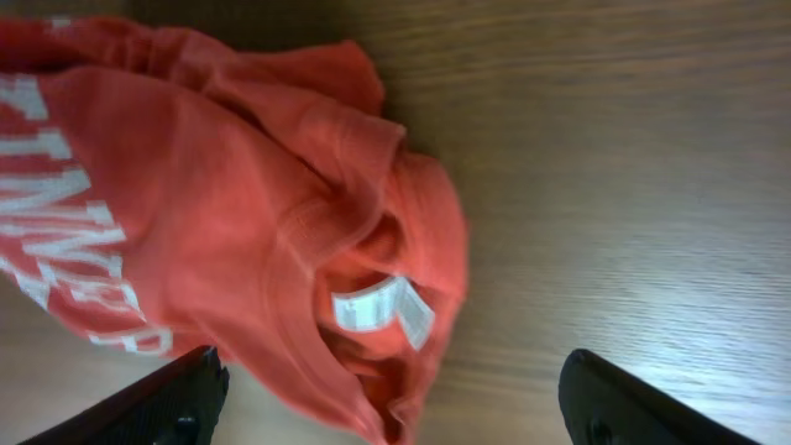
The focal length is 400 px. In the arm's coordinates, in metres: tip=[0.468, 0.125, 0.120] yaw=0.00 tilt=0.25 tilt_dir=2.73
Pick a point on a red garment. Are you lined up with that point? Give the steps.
Red garment: at (218, 195)
Where the gripper would land: (430, 262)
Offset right in the image ≈ -0.079 m
Offset up in the image ≈ 0.024 m
Image right, in the arm's axes = (cos(yaw), sin(yaw)) = (cos(0.00), sin(0.00)) = (1.000, 0.000)
Image up, in the arm's axes = (-sin(yaw), cos(yaw)) = (0.000, 1.000)
Move = offset right × image right + offset up × image up = -0.079 × (1.000, 0.000) + 0.024 × (0.000, 1.000) = (-0.079, 0.024) m
Target = tip + move = (0.468, 0.125) + (-0.079, 0.024) = (0.389, 0.149) m
Distance to move = √((-0.079)² + 0.024²) = 0.083 m
Lined up (within 0.02 m)? 0.083 ≥ 0.02, so no
